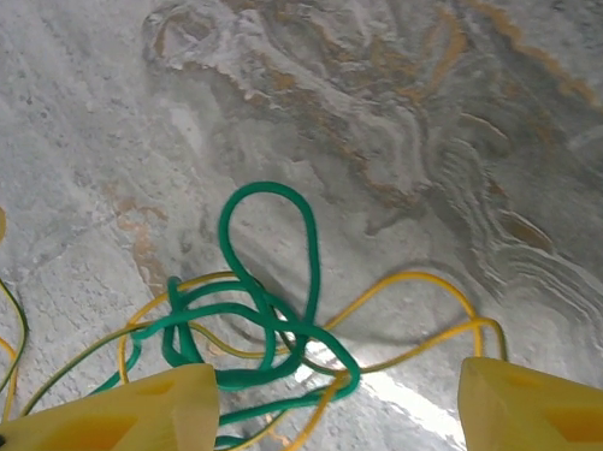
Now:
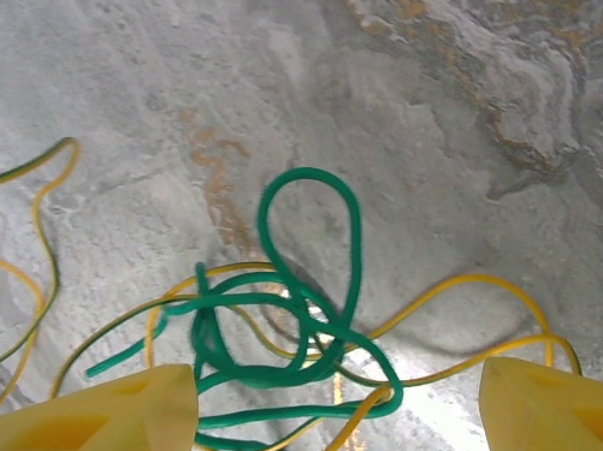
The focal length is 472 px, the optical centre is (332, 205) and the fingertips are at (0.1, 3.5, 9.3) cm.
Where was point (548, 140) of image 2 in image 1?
[406, 180]
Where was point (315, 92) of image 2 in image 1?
[215, 158]
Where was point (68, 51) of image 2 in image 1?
out of view
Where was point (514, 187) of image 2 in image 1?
[386, 223]
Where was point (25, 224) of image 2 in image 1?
out of view
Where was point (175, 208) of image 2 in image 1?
[109, 271]
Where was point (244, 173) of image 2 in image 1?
[165, 234]
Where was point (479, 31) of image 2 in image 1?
[339, 96]
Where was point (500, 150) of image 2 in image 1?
[370, 193]
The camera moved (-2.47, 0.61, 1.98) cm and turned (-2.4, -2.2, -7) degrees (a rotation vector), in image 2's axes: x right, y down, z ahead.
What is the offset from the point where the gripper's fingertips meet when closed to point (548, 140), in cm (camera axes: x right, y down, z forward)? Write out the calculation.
In image 1: (406, 180)
Lens distortion: small
With the camera's turn undone = (406, 180) rotated by (2.4, 2.2, 7) degrees = (429, 170)
Shift in x = 429 - 548 = -119 px
Pixels from centre = 429 - 332 = 97 px
Depth = (focal length · move right - pixels from centre · move ahead) / shift = (472 · (-2.47) - 97 · 1.98) / (-119) = (-1165.84 - 192.06) / (-119) = -1357.9 / (-119) = 11.4 cm
Right of the camera = (x - centre x) · depth / focal length = (548 - 332) · 11.4 / 472 = 5.2 cm
Down from the camera = (y - centre y) · depth / focal length = (140 - 205) · 11.4 / 472 = -1.6 cm
From the fingertips = (right, down, depth) - fingertips = (5.2, -1.6, 11.4) - (0.1, 3.5, 9.3) = (5.1, -5.1, 2.1) cm
If I closed now, would that point be between the fingertips? no
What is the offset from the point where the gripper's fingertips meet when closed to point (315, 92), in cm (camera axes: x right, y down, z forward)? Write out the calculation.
In image 1: (215, 158)
Lens distortion: small
With the camera's turn undone = (215, 158) rotated by (2.4, 2.2, 7) degrees = (241, 126)
Shift in x = 241 - 315 = -74 px
Pixels from centre = 241 - 332 = -91 px
Depth = (focal length · move right - pixels from centre · move ahead) / shift = (472 · (-2.47) - (-91) · 1.98) / (-74) = (-1165.84 - (-180.18)) / (-74) = -985.66 / (-74) = 13.3 cm
Right of the camera = (x - centre x) · depth / focal length = (315 - 332) · 13.3 / 472 = -0.5 cm
Down from the camera = (y - centre y) · depth / focal length = (92 - 205) · 13.3 / 472 = -3.2 cm
From the fingertips = (right, down, depth) - fingertips = (-0.5, -3.2, 13.3) - (0.1, 3.5, 9.3) = (-0.6, -6.7, 4.0) cm
If I closed now, would that point be between the fingertips? no
